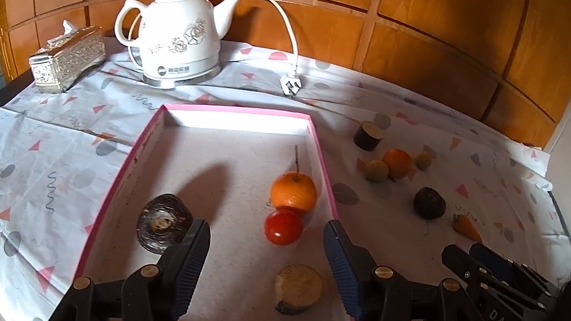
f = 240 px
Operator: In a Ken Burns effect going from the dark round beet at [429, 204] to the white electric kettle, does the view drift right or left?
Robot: left
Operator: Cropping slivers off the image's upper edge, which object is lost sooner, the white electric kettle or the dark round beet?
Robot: the white electric kettle
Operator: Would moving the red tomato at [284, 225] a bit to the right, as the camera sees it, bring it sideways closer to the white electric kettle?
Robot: no
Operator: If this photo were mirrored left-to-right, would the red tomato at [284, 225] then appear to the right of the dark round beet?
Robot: yes
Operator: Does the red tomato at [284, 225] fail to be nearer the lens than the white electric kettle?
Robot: no
